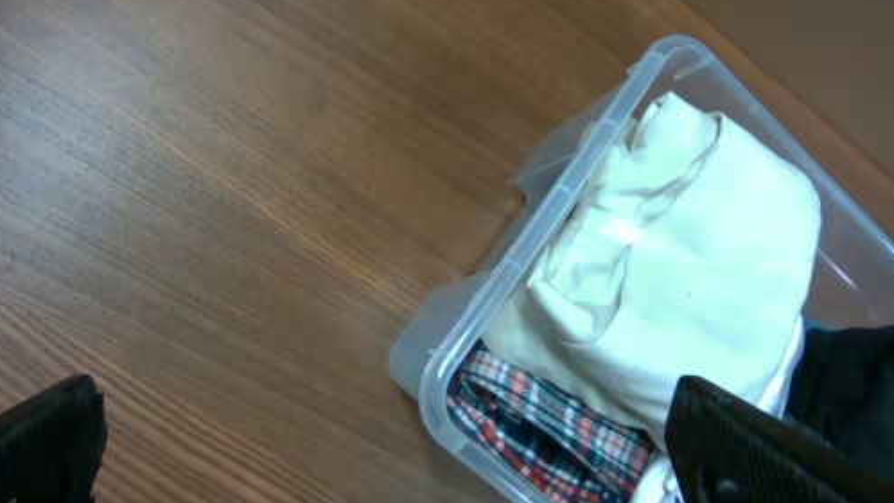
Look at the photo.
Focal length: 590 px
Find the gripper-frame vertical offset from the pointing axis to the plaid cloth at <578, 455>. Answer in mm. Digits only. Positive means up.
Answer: -220
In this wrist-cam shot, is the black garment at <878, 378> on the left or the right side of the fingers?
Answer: right
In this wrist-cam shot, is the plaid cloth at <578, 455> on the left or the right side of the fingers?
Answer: right
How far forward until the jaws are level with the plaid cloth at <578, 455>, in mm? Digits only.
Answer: 175
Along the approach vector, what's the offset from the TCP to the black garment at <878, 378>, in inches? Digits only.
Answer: 7.7
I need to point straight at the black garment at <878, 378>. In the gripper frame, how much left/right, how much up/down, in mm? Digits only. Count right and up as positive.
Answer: [295, -179]
